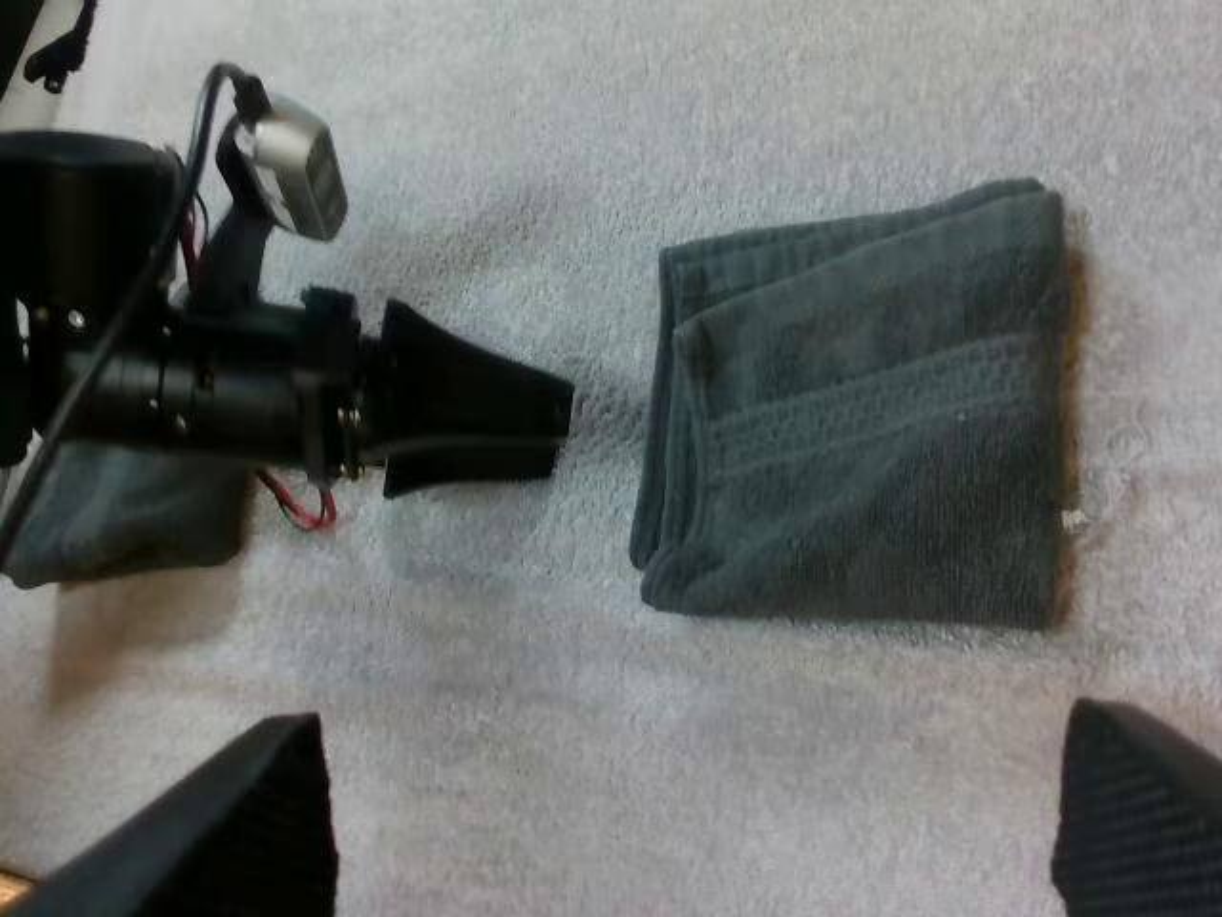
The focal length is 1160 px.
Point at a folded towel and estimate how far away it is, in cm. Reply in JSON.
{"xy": [869, 409], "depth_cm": 40.4}
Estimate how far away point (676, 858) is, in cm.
40.3
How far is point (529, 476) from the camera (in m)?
0.474
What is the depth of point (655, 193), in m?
0.488
